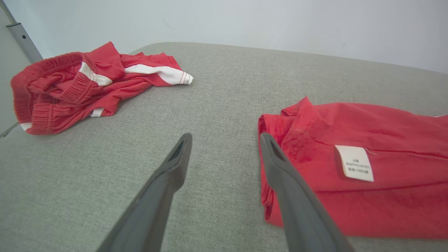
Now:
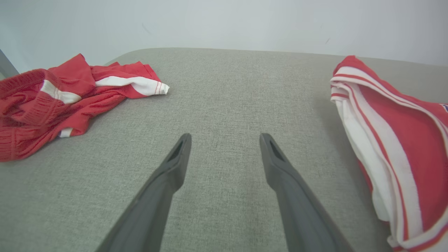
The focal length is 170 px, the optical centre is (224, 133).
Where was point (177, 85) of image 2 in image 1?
[199, 77]
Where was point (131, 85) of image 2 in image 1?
[157, 74]
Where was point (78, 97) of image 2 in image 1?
[110, 81]
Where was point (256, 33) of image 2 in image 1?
[274, 32]
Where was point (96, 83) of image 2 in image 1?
[126, 70]
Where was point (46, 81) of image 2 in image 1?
[84, 63]
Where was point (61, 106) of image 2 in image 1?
[96, 87]
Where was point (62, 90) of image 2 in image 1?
[96, 73]
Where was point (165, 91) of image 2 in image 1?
[189, 81]
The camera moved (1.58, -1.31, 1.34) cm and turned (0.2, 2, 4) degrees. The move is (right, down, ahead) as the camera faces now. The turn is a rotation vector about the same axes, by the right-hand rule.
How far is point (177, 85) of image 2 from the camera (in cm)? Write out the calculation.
Match in image 1: (199, 77)
Lens distortion: small
With the camera's turn undone = (199, 77) rotated by (-0.2, -2, -4) degrees = (189, 79)
Parallax in x = 189 − 177 = 12 px
Pixels from centre = 189 − 224 = -35 px
Depth = (focal length × move right − pixels from centre × move ahead) / parallax = (170 × 1.58 − (-35) × 1.34) / 12 = (268.6 − (-46.9)) / 12 = 315.5 / 12 = 26.3 cm
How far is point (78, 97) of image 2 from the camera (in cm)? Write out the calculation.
Match in image 1: (110, 81)
Lens distortion: too large to triangulate
Depth by eye ≈ 20.1 cm
